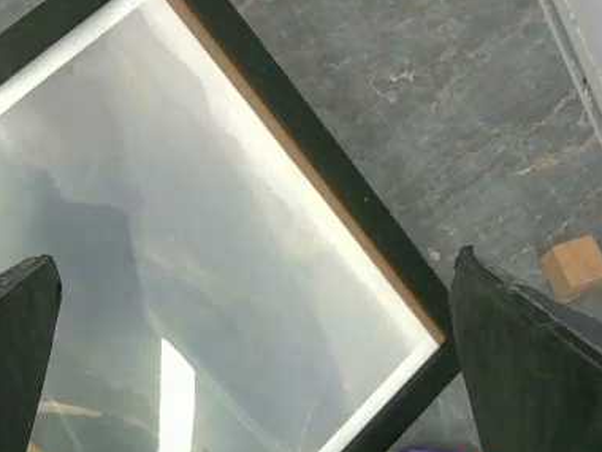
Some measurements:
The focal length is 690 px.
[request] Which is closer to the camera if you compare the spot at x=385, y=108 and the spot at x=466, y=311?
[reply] The spot at x=466, y=311
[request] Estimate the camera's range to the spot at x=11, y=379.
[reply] About 0.118 m
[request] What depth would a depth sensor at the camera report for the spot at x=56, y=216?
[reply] About 0.366 m
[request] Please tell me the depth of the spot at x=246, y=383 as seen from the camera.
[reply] About 0.418 m
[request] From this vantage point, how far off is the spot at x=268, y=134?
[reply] About 0.416 m
